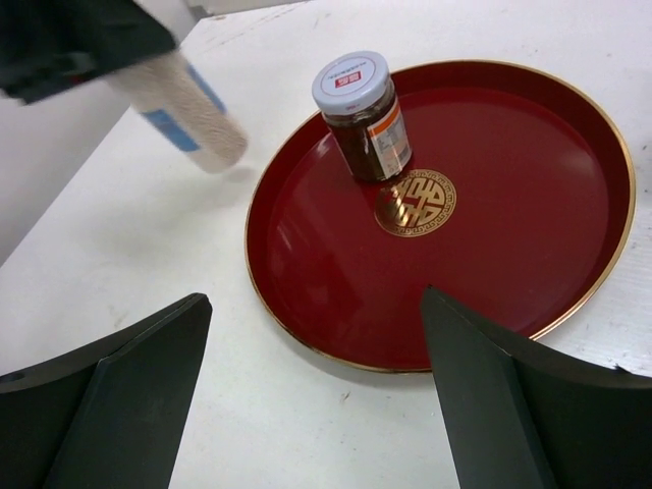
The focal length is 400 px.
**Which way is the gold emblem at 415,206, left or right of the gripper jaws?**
right

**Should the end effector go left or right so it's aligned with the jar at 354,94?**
right

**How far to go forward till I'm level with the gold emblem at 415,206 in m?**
approx. 0.163 m

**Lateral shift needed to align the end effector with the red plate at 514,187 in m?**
0.153 m to the right

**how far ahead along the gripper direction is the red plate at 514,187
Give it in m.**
approx. 0.155 m

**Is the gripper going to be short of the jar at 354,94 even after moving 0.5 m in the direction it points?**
nope

